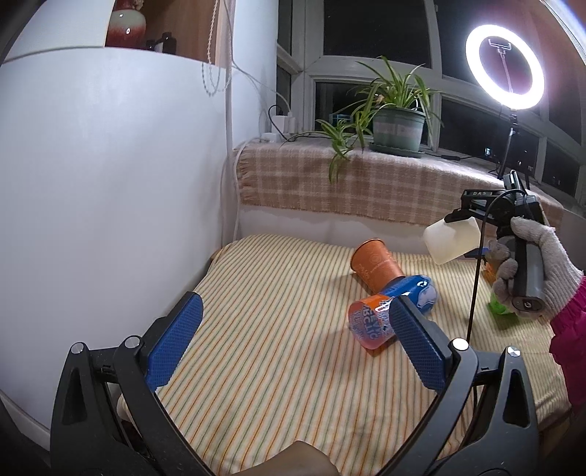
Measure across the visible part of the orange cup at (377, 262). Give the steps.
True span ~ 6.6 cm
Edges: (357, 276), (392, 253)
Span in pixels = sqrt((392 - 357)**2 + (276 - 253)**2) = 42 px
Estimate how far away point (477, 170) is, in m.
0.428
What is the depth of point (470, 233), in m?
0.274
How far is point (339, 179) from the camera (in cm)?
43.9
